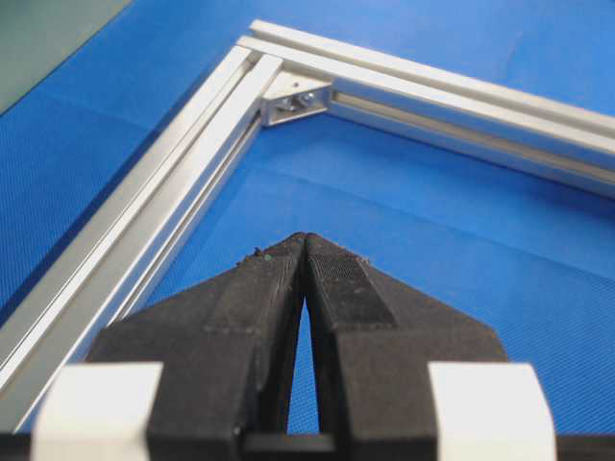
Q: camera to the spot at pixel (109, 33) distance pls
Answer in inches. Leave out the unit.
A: 15.7
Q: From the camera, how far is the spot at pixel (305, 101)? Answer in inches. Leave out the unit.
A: 13.4
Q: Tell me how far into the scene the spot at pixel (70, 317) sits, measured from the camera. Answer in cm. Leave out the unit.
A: 23.4
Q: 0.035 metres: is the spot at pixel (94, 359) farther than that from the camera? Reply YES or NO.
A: YES
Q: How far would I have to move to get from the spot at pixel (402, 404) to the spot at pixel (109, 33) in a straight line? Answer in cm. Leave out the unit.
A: 38.8
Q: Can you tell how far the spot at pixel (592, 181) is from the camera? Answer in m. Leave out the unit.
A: 0.320
